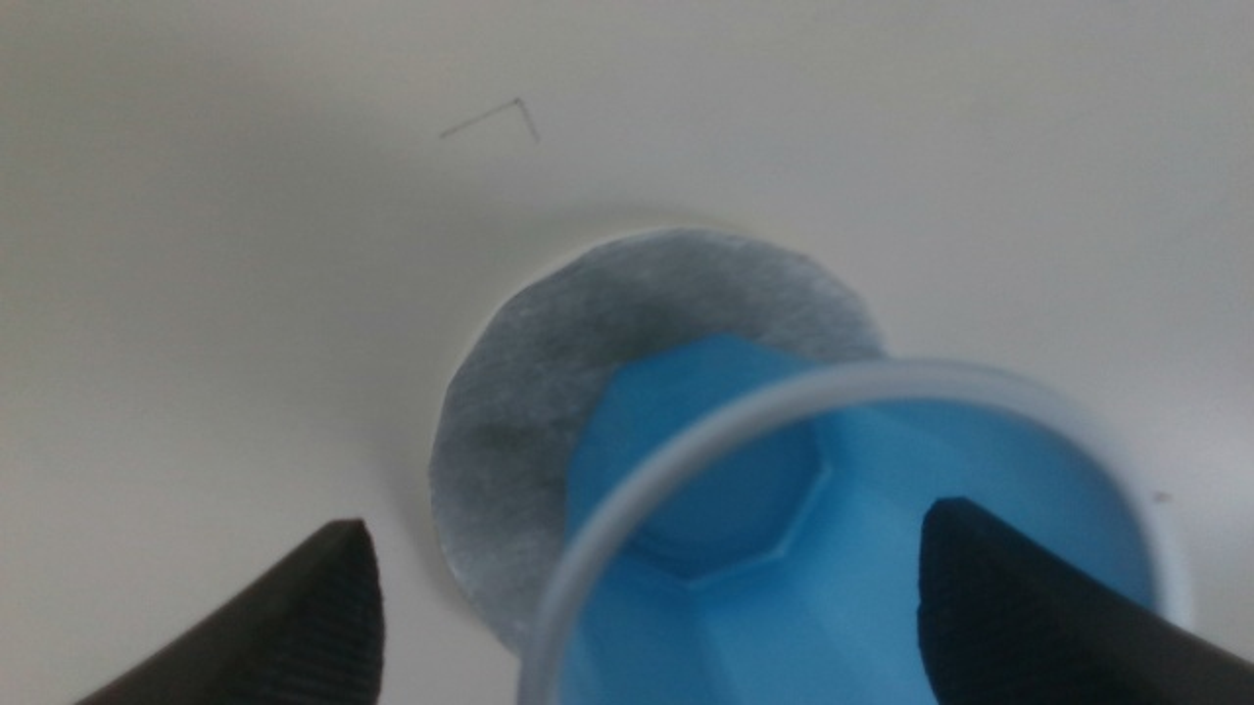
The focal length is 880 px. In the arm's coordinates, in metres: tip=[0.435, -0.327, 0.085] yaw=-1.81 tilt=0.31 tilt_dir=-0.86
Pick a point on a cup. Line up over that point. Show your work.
Cup: pixel (784, 492)
Where the gripper would land: (601, 464)
Offset right in the image ≈ 0.039 m
Offset up in the image ≈ -0.011 m
Image right, in the arm's axes = (cos(yaw), sin(yaw)) = (cos(-1.81), sin(-1.81)) = (-0.237, -0.972)
Image up, in the arm's axes = (-sin(yaw), cos(yaw)) = (0.972, -0.237)
Move = offset right × image right + offset up × image up = 0.039 × (-0.237, -0.972) + (-0.011) × (0.972, -0.237) = (-0.020, -0.035) m
Target = tip + move = (0.435, -0.327) + (-0.020, -0.035) = (0.415, -0.362) m
Distance to move = √((-0.020)² + (-0.035)²) = 0.040 m
Lined up already (within 0.02 m)? 0.040 ≥ 0.02, so no
